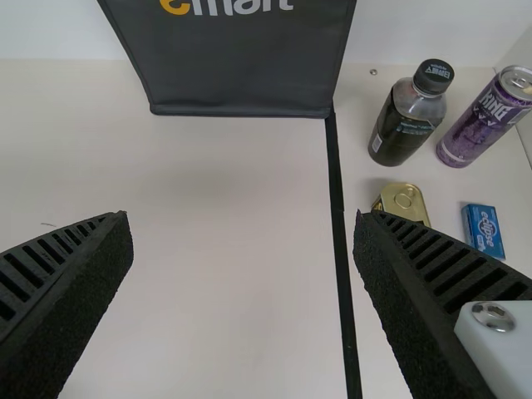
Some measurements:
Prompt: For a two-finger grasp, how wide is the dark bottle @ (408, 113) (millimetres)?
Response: About 71 mm.

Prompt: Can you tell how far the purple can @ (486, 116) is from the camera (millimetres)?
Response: Roughly 404 mm.

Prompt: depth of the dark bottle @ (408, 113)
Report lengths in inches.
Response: It's roughly 15.7 in from the lens.

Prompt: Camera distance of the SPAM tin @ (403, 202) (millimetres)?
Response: Maybe 430 mm.

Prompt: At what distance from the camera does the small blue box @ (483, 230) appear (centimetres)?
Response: About 44.2 cm from the camera.

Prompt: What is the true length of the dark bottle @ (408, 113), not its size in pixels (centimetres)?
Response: I make the dark bottle @ (408, 113) about 16.2 cm.

